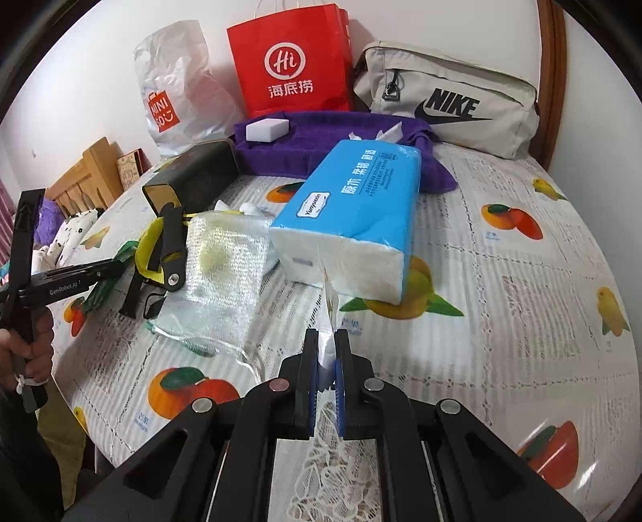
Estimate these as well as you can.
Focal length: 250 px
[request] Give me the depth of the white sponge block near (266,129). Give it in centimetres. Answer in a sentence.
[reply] Seen from the camera, the white sponge block near (266,129) lies at a depth of 35.9 centimetres.
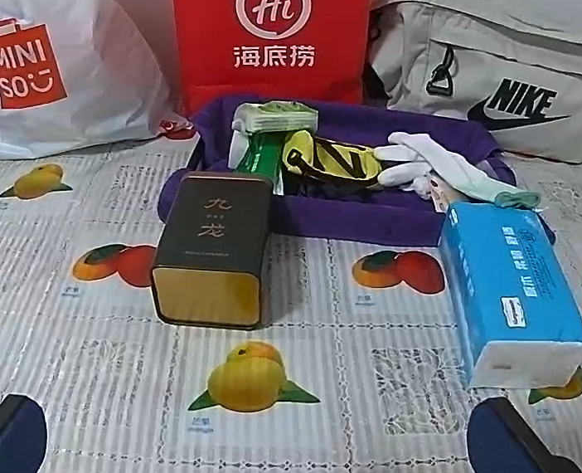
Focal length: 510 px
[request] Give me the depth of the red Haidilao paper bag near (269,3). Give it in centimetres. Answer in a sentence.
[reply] Seen from the camera, the red Haidilao paper bag near (269,3) lies at a depth of 53.8 centimetres.
